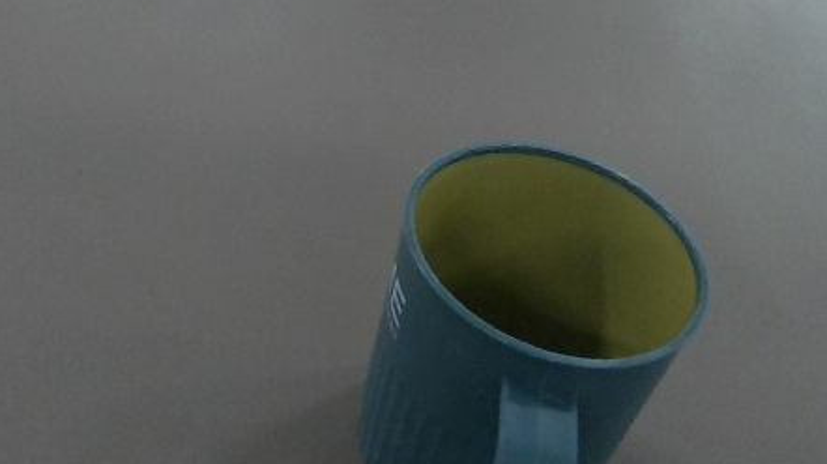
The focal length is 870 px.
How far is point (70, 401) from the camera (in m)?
0.281
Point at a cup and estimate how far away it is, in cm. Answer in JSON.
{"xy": [549, 290], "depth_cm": 27.9}
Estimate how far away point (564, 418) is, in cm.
19.9
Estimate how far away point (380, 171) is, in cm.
39.7
